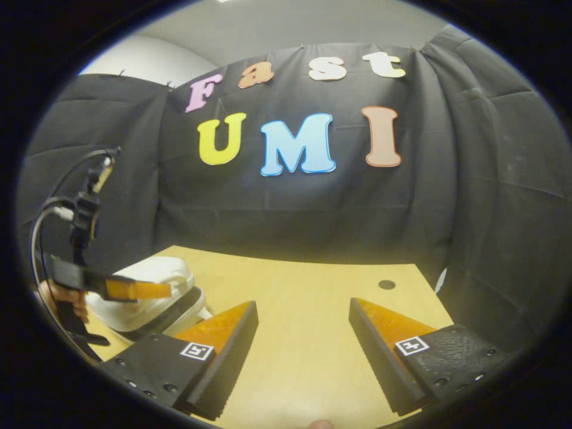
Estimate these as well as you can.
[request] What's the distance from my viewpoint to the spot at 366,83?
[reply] 60.7 centimeters.
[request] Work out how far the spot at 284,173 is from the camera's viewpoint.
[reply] 80.9 centimeters.
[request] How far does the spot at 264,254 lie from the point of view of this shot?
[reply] 90.5 centimeters.
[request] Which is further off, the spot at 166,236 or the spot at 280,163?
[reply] The spot at 166,236.
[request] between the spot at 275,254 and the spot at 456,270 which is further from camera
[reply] The spot at 275,254.
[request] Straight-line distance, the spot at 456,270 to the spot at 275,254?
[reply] 83.8 centimeters.
